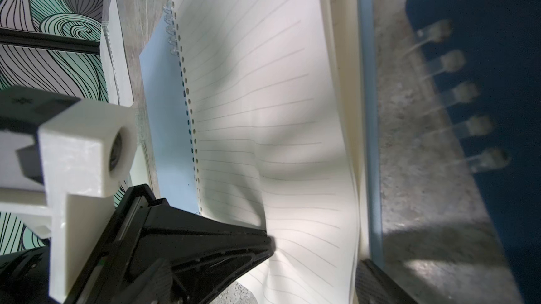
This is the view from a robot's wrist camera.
Prompt: Could you tell me how far to the left or right the cream lined notebook is from the fingers? (Unit: millimetres)
Response: Right 12 mm.

Prompt: End effector frame, image vertical: up or down toward the cream lined notebook?
Response: Up.

Prompt: Along the approach vector, what's the offset from the TCP to the cream lined notebook? (Unit: millimetres)
Response: 55 mm.

